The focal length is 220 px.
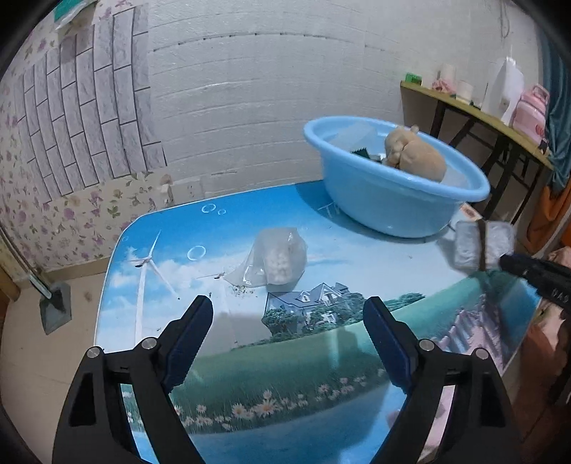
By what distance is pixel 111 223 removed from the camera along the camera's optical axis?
2.274ft

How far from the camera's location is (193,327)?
8.5 cm

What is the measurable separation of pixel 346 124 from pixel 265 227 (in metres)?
0.22

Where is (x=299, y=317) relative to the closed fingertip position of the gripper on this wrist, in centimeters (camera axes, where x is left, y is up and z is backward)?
(-1.1, -2.9, -4.1)

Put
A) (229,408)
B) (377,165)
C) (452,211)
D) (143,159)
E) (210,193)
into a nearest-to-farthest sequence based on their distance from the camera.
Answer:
(229,408), (377,165), (452,211), (143,159), (210,193)

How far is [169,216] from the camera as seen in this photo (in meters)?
0.27

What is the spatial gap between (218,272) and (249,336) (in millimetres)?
74

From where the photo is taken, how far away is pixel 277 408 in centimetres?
11.7

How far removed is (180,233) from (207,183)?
21.58 inches

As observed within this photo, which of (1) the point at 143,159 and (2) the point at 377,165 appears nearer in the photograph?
(2) the point at 377,165

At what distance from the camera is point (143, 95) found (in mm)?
448

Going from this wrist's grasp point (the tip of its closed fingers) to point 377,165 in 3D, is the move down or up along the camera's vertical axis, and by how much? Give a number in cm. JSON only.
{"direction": "up", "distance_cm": 9.5}

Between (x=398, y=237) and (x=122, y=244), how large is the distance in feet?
1.16

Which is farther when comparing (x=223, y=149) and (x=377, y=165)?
(x=223, y=149)

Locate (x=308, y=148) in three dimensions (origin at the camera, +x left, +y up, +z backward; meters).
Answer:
(-0.079, 0.331, -0.757)

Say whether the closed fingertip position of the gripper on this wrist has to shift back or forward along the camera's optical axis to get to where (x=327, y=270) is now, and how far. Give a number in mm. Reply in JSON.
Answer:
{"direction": "forward", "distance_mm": 77}

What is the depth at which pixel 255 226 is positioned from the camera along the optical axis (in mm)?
255

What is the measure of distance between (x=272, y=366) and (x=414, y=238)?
219 mm

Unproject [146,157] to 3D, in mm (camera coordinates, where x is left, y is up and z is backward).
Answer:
(470, 271, -590)

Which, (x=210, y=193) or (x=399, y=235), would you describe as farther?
(x=210, y=193)

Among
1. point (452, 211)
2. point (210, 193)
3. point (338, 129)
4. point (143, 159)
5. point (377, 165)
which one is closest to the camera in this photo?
point (377, 165)

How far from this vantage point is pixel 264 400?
12.1cm

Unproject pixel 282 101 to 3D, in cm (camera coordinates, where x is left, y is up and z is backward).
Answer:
(1.5, 44.2, -60.9)

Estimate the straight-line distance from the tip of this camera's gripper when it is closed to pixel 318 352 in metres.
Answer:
0.06

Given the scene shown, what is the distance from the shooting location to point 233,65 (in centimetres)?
48.2

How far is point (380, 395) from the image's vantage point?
118 millimetres

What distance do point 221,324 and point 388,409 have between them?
14.8 cm
